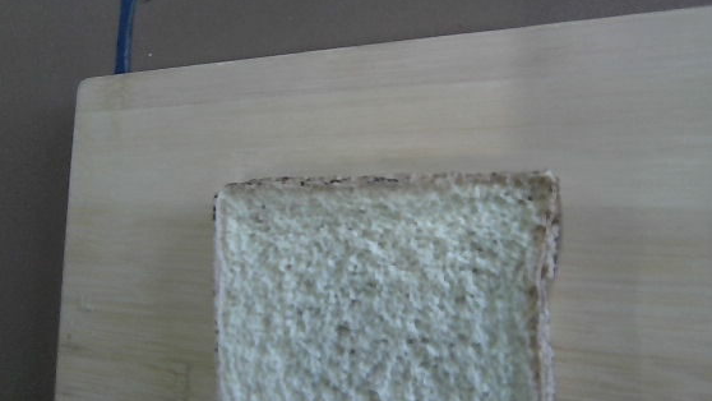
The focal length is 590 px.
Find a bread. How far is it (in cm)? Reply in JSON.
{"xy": [414, 378], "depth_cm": 16.9}
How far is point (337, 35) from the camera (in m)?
0.224
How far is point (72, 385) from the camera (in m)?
0.237
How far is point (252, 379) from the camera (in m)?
0.186
